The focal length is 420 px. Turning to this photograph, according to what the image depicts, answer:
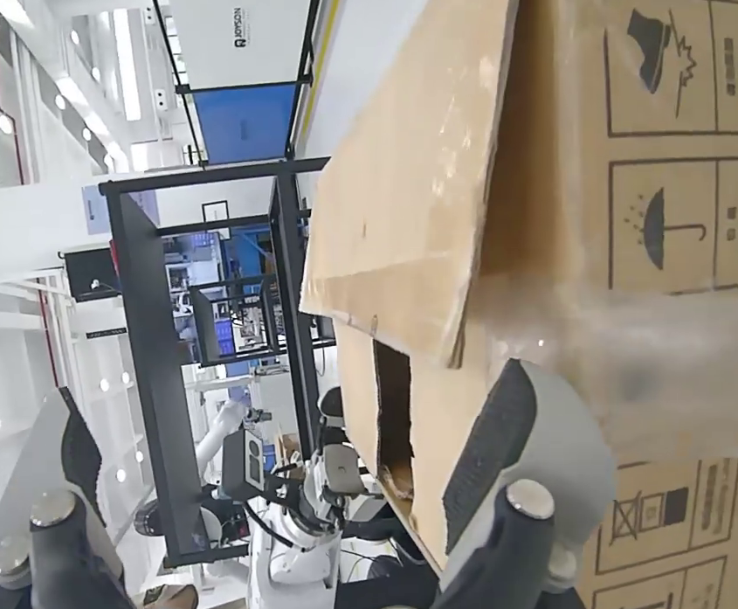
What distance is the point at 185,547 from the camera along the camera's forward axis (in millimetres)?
763

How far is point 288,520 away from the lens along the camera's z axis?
427 millimetres

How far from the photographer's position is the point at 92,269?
9.414ft

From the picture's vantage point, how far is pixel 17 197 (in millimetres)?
2704

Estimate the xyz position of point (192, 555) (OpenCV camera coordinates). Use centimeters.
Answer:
(-34.1, 49.0, 75.2)

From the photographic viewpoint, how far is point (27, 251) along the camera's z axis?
274.4 centimetres

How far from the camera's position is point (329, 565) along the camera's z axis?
458 mm

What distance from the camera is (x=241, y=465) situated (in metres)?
0.388

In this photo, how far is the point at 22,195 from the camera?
2716mm

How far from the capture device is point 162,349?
861 mm
